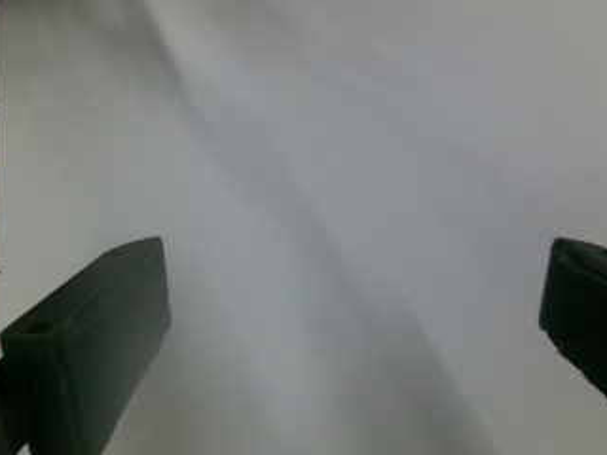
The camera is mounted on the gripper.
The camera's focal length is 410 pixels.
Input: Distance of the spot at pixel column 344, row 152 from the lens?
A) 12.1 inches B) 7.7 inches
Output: B) 7.7 inches
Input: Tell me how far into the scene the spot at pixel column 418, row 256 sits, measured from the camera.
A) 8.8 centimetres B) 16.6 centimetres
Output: B) 16.6 centimetres
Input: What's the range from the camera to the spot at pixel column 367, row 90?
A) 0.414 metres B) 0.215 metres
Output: B) 0.215 metres
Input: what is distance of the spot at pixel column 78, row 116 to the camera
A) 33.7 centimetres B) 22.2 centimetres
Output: B) 22.2 centimetres
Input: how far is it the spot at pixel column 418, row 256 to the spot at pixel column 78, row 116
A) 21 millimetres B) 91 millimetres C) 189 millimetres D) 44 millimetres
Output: C) 189 millimetres
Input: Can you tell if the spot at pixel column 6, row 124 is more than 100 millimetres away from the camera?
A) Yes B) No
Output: A) Yes
